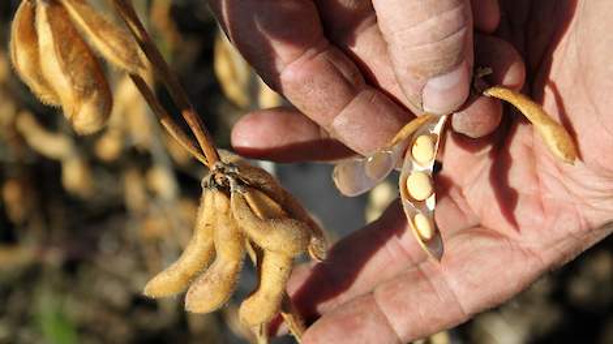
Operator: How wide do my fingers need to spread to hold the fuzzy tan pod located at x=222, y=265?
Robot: 0.4 inches
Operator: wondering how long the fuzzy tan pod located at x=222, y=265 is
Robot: 1.6 inches
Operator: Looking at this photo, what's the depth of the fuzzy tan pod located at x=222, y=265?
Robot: 19.3 inches
